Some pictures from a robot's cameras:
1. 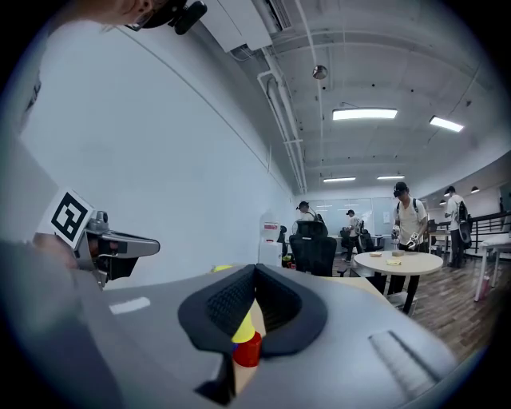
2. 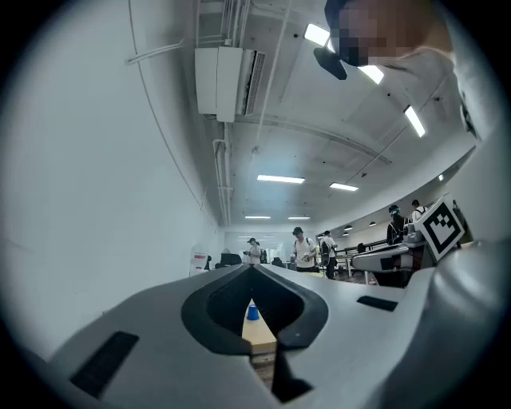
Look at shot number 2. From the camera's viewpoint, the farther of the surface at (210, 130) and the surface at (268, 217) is the surface at (268, 217).
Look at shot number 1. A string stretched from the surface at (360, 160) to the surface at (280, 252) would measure 4.89 m.
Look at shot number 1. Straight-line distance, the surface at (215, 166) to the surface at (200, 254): 0.73 m.
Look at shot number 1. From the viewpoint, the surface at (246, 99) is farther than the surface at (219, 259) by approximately 0.60 m.
